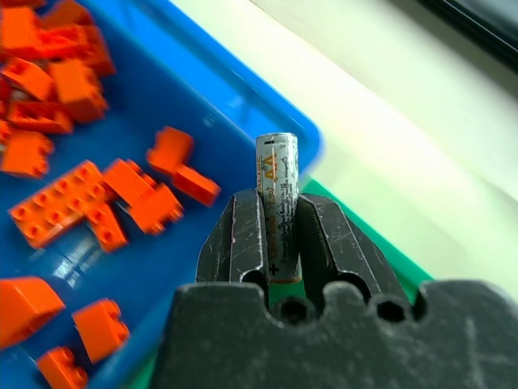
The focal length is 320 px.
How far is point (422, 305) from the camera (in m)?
0.061
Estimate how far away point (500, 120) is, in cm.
24.3
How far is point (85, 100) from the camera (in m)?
0.207
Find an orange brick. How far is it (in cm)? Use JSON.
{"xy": [103, 332], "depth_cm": 17.8}
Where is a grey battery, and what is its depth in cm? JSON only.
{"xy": [276, 149], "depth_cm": 10.3}
